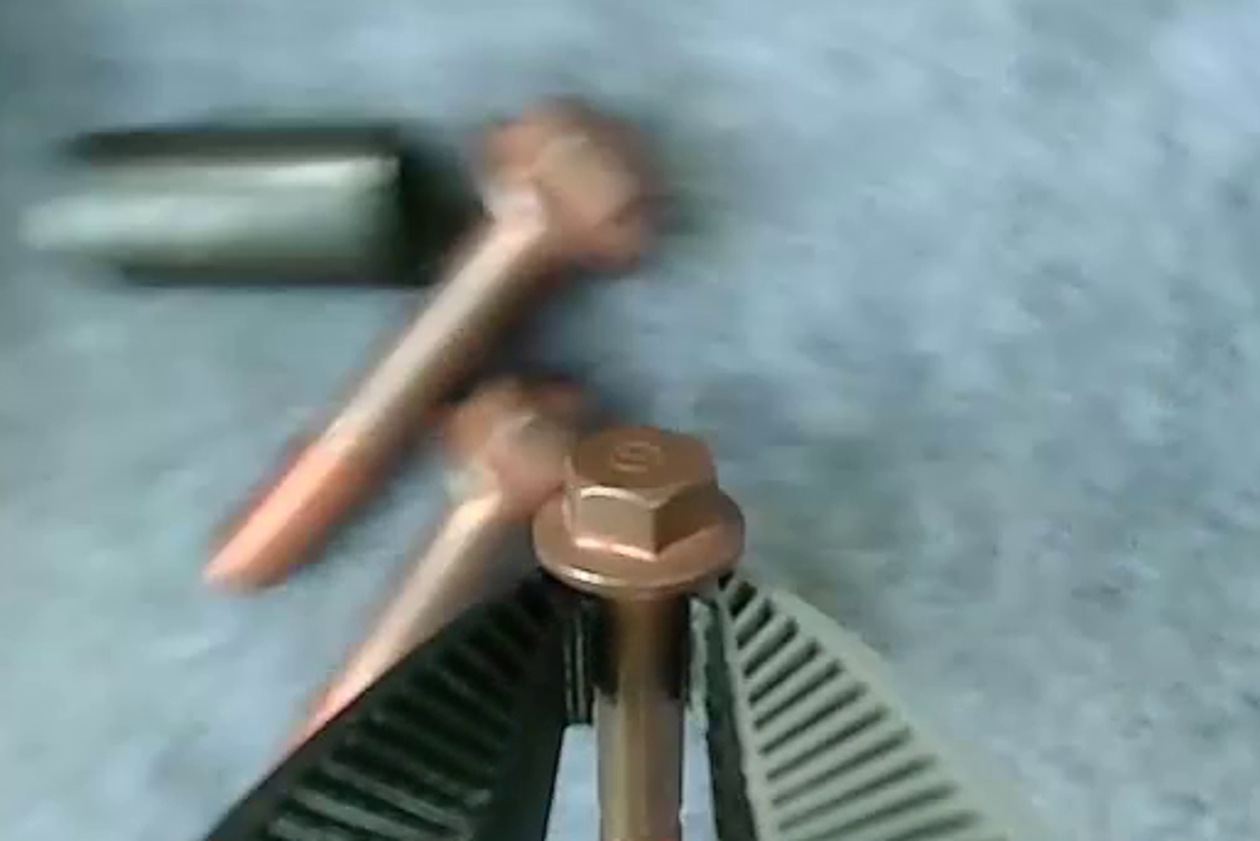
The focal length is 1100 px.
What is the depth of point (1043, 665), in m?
0.133
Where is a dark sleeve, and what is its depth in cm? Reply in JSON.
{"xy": [239, 204], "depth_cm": 12.1}
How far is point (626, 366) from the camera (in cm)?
13.0
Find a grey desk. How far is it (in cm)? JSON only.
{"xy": [1121, 187], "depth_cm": 11.6}
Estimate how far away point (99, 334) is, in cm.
13.8
